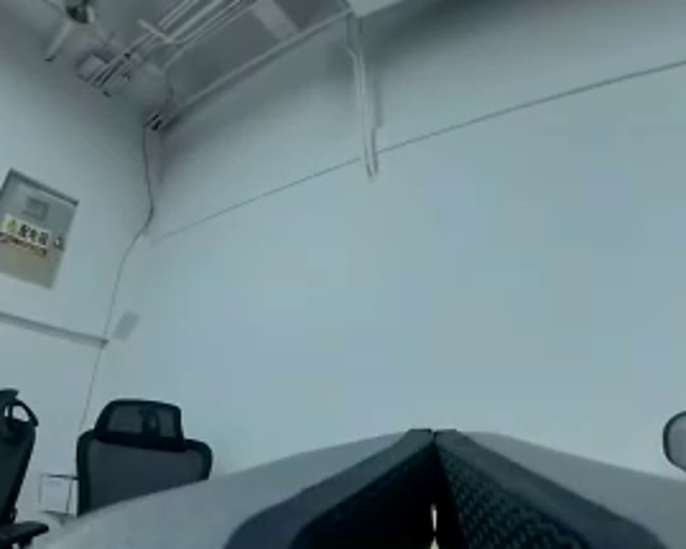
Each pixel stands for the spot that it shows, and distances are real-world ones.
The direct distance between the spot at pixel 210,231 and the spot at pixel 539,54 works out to 1.84 metres.
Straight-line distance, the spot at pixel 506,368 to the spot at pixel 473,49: 1.34 metres.
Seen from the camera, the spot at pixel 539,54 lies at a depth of 1.26 metres.
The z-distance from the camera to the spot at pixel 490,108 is 1.32 metres.
